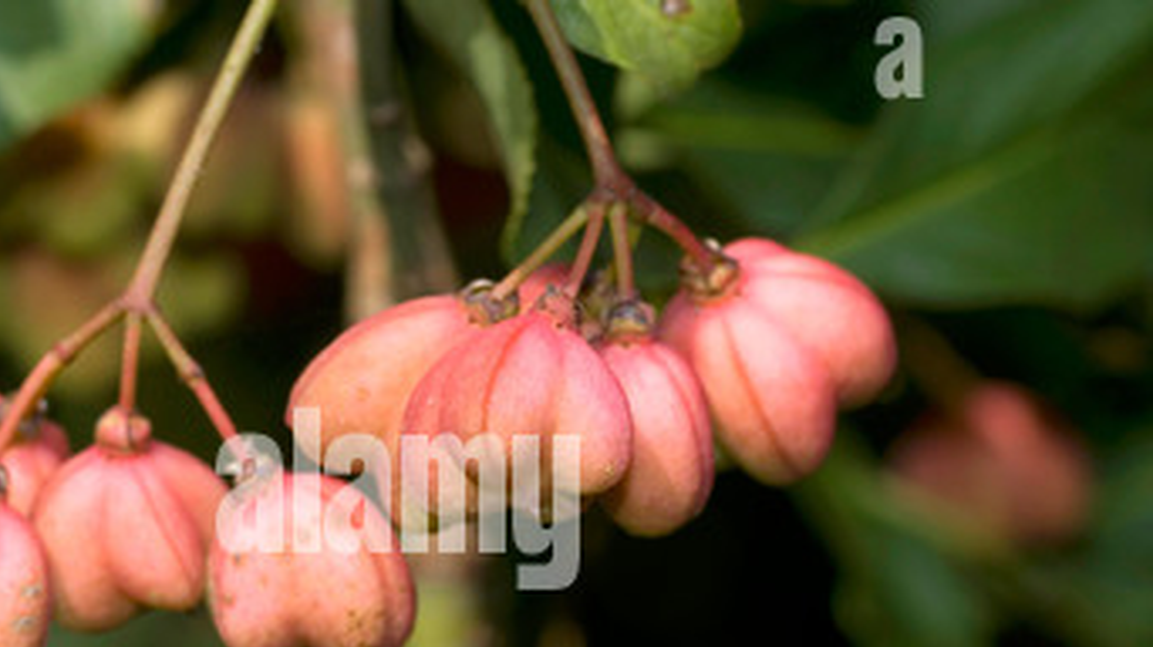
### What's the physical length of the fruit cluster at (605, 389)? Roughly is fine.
3 cm

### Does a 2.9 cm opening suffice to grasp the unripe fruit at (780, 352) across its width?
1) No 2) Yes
2

